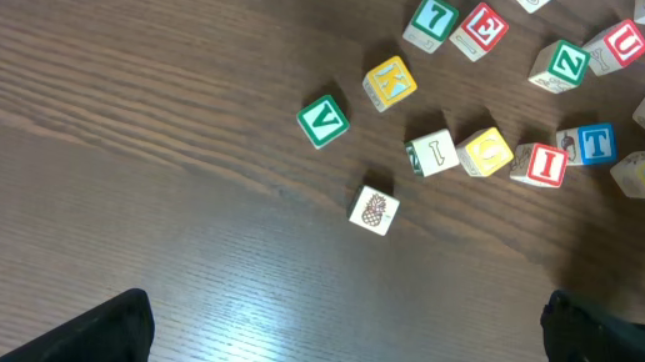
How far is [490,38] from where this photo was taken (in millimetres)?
309

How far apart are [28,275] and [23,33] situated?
0.194 metres

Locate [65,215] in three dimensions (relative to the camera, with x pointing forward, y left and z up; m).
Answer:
(0.335, 0.205, -0.027)

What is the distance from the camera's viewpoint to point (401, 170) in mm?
340

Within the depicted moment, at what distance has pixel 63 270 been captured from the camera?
33.5cm

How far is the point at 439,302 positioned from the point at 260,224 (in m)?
0.165

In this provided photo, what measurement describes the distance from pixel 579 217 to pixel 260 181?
0.911ft

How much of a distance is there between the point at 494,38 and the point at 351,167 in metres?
0.153

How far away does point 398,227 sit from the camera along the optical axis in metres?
0.340

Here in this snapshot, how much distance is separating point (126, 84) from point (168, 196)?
0.097 m

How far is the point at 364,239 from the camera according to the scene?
0.340 metres

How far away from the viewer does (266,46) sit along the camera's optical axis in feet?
1.102

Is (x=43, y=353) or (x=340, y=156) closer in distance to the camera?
(x=43, y=353)

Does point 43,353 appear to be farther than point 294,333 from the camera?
No

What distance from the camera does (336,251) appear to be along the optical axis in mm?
340

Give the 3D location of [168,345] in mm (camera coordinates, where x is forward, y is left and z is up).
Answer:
(338, 124, -133)

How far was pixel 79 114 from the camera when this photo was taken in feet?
1.095

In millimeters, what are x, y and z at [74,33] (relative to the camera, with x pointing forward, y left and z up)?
(333, 200, 120)

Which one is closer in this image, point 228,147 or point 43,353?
point 43,353

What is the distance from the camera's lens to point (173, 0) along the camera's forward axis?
33.4 cm

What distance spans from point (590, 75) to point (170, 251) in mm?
390
